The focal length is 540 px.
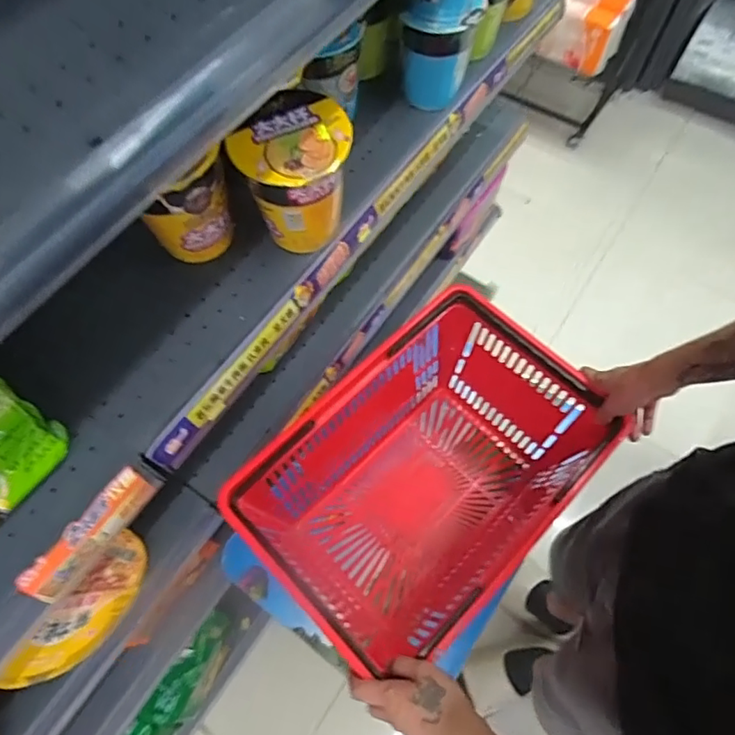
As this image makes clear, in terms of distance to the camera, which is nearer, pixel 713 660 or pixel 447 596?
pixel 713 660

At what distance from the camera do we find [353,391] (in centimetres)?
76.2

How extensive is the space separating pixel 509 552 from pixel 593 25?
4.904 feet

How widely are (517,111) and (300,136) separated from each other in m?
1.58

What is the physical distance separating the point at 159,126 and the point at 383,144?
1.356 feet

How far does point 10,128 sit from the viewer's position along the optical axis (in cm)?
31.5

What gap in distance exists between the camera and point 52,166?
1.036ft

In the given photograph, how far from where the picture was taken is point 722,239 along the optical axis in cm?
196.6

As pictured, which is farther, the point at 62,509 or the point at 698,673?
the point at 62,509

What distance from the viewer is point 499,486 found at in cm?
92.4

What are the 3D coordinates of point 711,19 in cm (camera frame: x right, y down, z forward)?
(108.9, -110.3, 170.8)

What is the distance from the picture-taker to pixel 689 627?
1.450 feet

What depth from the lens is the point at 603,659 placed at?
0.58 metres

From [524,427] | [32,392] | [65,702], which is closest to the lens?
[32,392]

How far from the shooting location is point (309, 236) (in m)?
0.61

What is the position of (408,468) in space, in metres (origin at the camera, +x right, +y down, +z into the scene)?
(0.071, 0.175, 0.940)

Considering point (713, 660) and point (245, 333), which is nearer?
point (713, 660)

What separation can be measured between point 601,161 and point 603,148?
0.148ft

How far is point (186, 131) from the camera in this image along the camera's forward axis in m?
0.35

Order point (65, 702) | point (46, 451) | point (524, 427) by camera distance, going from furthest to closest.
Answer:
point (524, 427), point (65, 702), point (46, 451)

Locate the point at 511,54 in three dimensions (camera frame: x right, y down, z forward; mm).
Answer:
(205, -444, 766)

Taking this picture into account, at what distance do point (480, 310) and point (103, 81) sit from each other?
1.902 feet

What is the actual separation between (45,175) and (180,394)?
0.28 m
